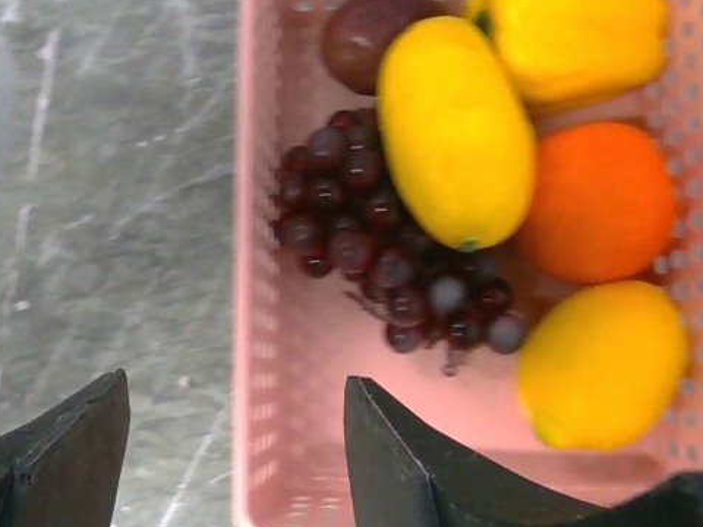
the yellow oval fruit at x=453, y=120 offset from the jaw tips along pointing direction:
145 millimetres
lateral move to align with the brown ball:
Right by 64 millimetres
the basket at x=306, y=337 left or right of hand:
Right
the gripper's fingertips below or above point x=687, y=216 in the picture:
Below
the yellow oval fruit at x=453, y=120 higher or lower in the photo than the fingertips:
Higher
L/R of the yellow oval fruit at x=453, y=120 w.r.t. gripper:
Right
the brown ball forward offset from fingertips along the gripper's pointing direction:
235 millimetres
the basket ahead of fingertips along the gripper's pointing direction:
134 millimetres
